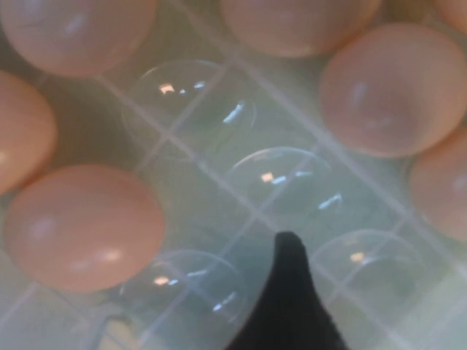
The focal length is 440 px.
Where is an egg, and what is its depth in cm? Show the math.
Position in the image: (83, 229)
Endpoints: (20, 268), (148, 189)
Size in pixels = sqrt((148 - 20)^2 + (268 - 189)^2) = 150 px
Physical size: about 4.8 cm
Distance = focal length * physical size / size in pixels = 440 * 4.8 / 150 = 14.1 cm
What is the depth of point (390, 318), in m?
0.19
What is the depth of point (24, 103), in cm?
13.9
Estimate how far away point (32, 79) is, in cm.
16.3
